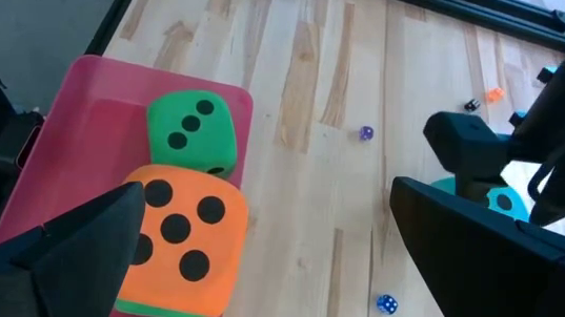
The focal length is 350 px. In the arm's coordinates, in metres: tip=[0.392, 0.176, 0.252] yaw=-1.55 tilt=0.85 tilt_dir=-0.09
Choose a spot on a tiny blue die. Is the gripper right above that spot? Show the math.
Tiny blue die: at (386, 303)
Where the gripper would land: (239, 254)
Error right in the picture ≈ 0.171 m
Error up in the picture ≈ -0.022 m
Picture right, in the arm's axes = (cos(yaw), sin(yaw)) = (cos(-1.55), sin(-1.55)) = (0.021, -1.000)
Picture up, in the arm's axes = (-sin(yaw), cos(yaw)) = (1.000, 0.021)
Move = error right · picture right + error up · picture up = 0.171 · (0.021, -1.000) + (-0.022) · (1.000, 0.021) = (-0.018, -0.171) m
New position = tip + move = (0.392, 0.176) + (-0.018, -0.171) = (0.374, 0.005) m
Distance to move = √((-0.018)² + (-0.171)²) = 0.172 m
Lined up (within 0.02 m)? 0.172 ≥ 0.02, so no
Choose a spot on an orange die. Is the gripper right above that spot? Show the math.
Orange die: at (183, 269)
Where the gripper would land: (239, 254)
Error right in the picture ≈ -0.031 m
Error up in the picture ≈ -0.009 m
Picture right, in the arm's axes = (cos(yaw), sin(yaw)) = (cos(-1.55), sin(-1.55)) = (0.021, -1.000)
Picture up, in the arm's axes = (-sin(yaw), cos(yaw)) = (1.000, 0.021)
Move = error right · picture right + error up · picture up = -0.031 · (0.021, -1.000) + (-0.009) · (1.000, 0.021) = (-0.010, 0.031) m
New position = tip + move = (0.392, 0.176) + (-0.010, 0.031) = (0.382, 0.207) m
Distance to move = √((-0.010)² + 0.031²) = 0.033 m
Lined up (within 0.02 m)? 0.033 ≥ 0.02, so no
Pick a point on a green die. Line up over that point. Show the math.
Green die: at (189, 122)
Where the gripper would land: (239, 254)
Error right in the picture ≈ -0.038 m
Error up in the picture ≈ 0.126 m
Picture right, in the arm's axes = (cos(yaw), sin(yaw)) = (cos(-1.55), sin(-1.55)) = (0.021, -1.000)
Picture up, in the arm's axes = (-sin(yaw), cos(yaw)) = (1.000, 0.021)
Move = error right · picture right + error up · picture up = -0.038 · (0.021, -1.000) + 0.126 · (1.000, 0.021) = (0.125, 0.041) m
New position = tip + move = (0.392, 0.176) + (0.125, 0.041) = (0.517, 0.217) m
Distance to move = √(0.125² + 0.041²) = 0.132 m
Lined up before the move (within 0.02 m)? 0.132 ≥ 0.02, so no
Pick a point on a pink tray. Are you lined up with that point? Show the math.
Pink tray: at (92, 147)
Where the gripper would land: (239, 254)
Error right in the picture ≈ -0.144 m
Error up in the picture ≈ 0.131 m
Picture right, in the arm's axes = (cos(yaw), sin(yaw)) = (cos(-1.55), sin(-1.55)) = (0.021, -1.000)
Picture up, in the arm's axes = (-sin(yaw), cos(yaw)) = (1.000, 0.021)
Move = error right · picture right + error up · picture up = -0.144 · (0.021, -1.000) + 0.131 · (1.000, 0.021) = (0.128, 0.147) m
New position = tip + move = (0.392, 0.176) + (0.128, 0.147) = (0.520, 0.323) m
Distance to move = √(0.128² + 0.147²) = 0.195 m
Lined up (within 0.02 m)? 0.195 ≥ 0.02, so no
